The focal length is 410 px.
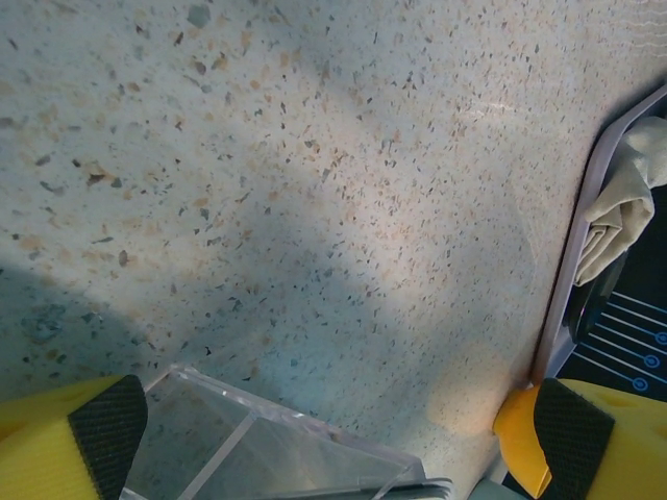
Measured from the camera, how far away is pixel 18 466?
0.058 meters

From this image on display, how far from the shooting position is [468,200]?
0.647ft

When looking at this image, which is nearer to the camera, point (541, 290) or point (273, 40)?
point (273, 40)

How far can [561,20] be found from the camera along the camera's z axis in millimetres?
199

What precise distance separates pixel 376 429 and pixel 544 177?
18.7cm

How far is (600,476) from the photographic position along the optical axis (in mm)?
71

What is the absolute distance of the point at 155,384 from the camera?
0.355 ft

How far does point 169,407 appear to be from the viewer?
0.373 ft

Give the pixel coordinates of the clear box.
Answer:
(262, 449)

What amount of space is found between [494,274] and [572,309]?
221 mm

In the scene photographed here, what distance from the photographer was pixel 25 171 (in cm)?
7.3

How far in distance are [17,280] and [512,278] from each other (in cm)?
28.1

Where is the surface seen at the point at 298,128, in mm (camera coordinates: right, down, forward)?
(-10, -33, 112)

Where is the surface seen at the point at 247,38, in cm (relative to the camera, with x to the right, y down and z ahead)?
(-2.0, -4.9, 9.3)

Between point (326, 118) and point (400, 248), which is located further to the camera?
point (400, 248)

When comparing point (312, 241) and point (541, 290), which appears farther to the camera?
point (541, 290)

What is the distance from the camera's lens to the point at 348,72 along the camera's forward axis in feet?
0.383
